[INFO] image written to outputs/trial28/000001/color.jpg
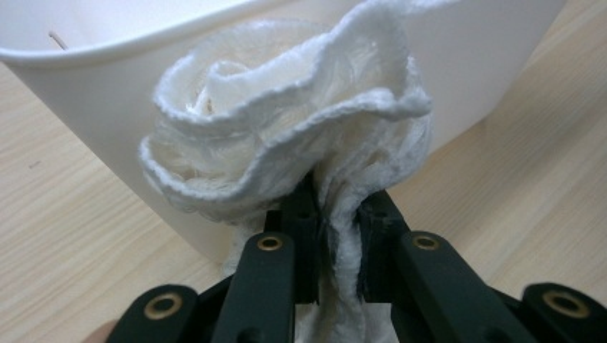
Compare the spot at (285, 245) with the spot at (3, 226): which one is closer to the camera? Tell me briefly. Closer: the spot at (285, 245)
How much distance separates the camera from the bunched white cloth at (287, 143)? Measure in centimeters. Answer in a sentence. The bunched white cloth at (287, 143) sits about 8.2 cm away.
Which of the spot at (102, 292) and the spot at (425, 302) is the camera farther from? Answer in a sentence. It's the spot at (102, 292).
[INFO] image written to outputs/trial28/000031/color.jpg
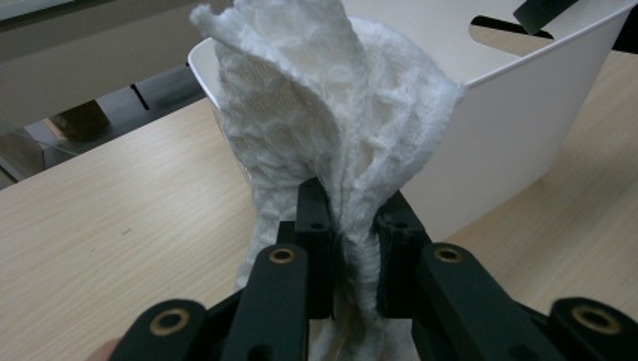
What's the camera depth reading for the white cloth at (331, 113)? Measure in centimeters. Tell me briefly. About 8.6 cm from the camera.
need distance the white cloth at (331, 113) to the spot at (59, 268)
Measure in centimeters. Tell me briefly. Looks like 34.1 cm.
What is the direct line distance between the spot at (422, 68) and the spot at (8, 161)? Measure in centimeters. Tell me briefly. Roughly 185.1 cm in a straight line.
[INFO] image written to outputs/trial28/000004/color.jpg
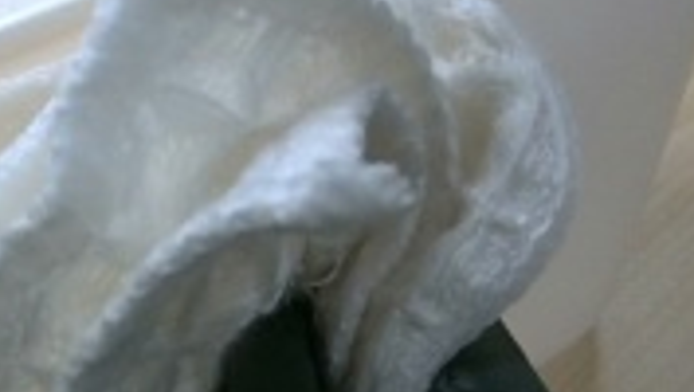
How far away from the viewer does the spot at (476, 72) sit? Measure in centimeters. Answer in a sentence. The depth is 8.5 cm.
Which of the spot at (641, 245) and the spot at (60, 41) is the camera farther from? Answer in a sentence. The spot at (641, 245) is deeper.
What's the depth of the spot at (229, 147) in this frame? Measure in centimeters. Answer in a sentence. It's roughly 8.1 cm from the lens.
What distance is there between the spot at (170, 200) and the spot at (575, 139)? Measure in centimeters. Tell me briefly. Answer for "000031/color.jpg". ~42.0 cm
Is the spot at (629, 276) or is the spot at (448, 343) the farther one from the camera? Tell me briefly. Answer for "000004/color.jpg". The spot at (629, 276), I'd say.
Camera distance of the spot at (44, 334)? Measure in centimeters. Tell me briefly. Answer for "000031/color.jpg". Roughly 25.4 cm.
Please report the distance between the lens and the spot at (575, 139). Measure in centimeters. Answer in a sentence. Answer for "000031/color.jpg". That's 32.3 cm.
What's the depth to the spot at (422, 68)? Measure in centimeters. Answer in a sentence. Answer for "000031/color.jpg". The camera is 8.5 cm from the spot at (422, 68).
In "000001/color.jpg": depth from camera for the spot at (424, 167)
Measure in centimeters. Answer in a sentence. It's about 22.0 cm away.
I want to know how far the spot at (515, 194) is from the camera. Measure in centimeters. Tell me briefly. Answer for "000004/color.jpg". 8.3 cm, roughly.
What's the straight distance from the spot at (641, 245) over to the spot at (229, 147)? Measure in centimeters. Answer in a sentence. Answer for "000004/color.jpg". That's roughly 18.2 cm.
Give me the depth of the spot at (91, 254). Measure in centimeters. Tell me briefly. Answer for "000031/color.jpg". 30.8 cm.
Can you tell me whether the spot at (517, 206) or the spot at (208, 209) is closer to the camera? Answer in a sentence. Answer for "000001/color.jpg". The spot at (208, 209) is closest.
